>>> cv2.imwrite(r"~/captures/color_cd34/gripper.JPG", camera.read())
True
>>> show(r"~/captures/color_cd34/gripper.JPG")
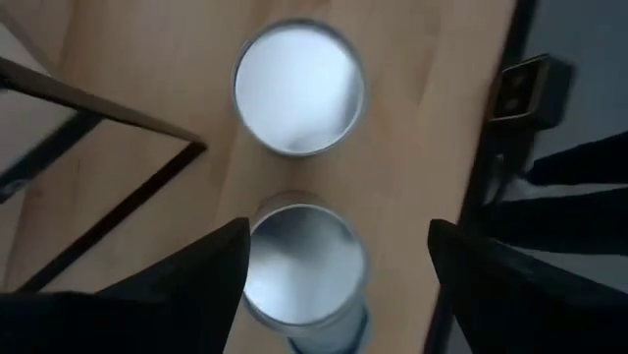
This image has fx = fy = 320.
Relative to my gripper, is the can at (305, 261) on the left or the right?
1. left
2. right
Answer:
1. left
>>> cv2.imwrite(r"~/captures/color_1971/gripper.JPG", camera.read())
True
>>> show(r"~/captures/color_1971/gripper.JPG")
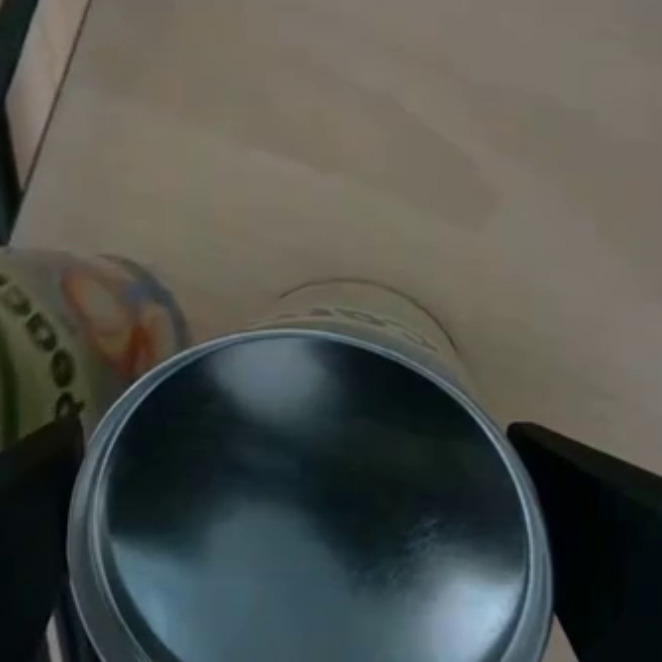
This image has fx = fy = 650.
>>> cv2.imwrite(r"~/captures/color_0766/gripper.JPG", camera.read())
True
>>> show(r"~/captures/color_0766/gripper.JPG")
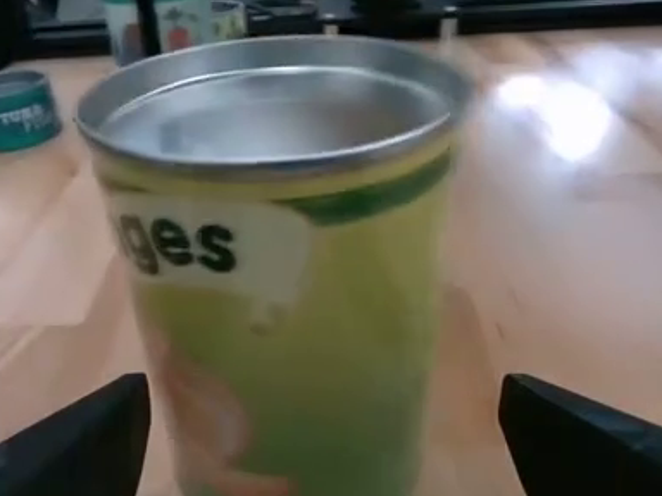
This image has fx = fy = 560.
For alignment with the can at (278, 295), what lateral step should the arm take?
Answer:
Left 0.4 inches.
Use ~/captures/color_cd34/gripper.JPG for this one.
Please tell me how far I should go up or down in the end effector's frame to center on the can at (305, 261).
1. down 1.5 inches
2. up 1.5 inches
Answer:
1. down 1.5 inches
